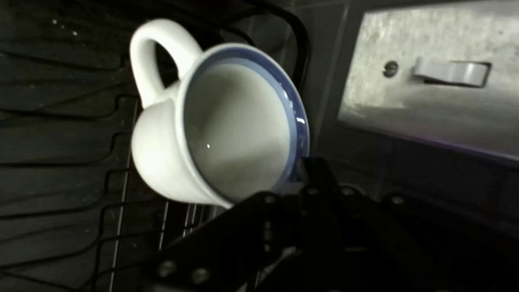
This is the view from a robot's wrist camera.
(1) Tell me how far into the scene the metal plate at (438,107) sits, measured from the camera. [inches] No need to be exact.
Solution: It's roughly 5 inches from the lens.
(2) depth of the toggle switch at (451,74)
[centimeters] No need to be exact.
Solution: It's 13 centimeters away.
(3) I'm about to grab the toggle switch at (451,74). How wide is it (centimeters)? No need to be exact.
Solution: 1 centimeter wide.
